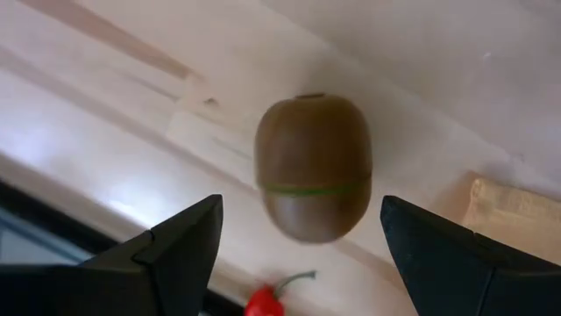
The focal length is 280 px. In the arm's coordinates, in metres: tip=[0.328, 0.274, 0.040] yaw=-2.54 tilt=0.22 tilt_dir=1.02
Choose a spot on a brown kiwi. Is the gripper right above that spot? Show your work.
Brown kiwi: at (312, 139)
Going straight down, the gripper lands at: (309, 210)
Offset right in the picture ~ -0.001 m
Offset up in the picture ~ 0.026 m
Picture right, in the arm's axes = (cos(yaw), sin(yaw)) = (cos(-2.54), sin(-2.54)) = (-0.824, -0.566)
Picture up, in the arm's axes = (-sin(yaw), cos(yaw)) = (0.566, -0.824)
Move = offset right * picture right + offset up * picture up = -0.001 * (-0.824, -0.566) + 0.026 * (0.566, -0.824) = (0.016, -0.021) m
Target = tip + move = (0.328, 0.274) + (0.016, -0.021) = (0.344, 0.253) m
Distance to move = sqrt(0.016**2 + (-0.021)**2) = 0.026 m
Lined up (within 0.02 m)? 0.026 >= 0.02, so no
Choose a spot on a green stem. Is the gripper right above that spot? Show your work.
Green stem: at (307, 275)
Going straight down, the gripper lands at: (309, 210)
Offset right in the picture ~ -0.004 m
Offset up in the picture ~ -0.081 m
Picture right, in the arm's axes = (cos(yaw), sin(yaw)) = (cos(-2.54), sin(-2.54)) = (-0.824, -0.566)
Picture up, in the arm's axes = (-sin(yaw), cos(yaw)) = (0.566, -0.824)
Move = offset right * picture right + offset up * picture up = -0.004 * (-0.824, -0.566) + (-0.081) * (0.566, -0.824) = (-0.043, 0.069) m
Target = tip + move = (0.328, 0.274) + (-0.043, 0.069) = (0.285, 0.343) m
Distance to move = sqrt((-0.043)**2 + 0.069**2) = 0.081 m
Lined up (within 0.02 m)? 0.081 >= 0.02, so no
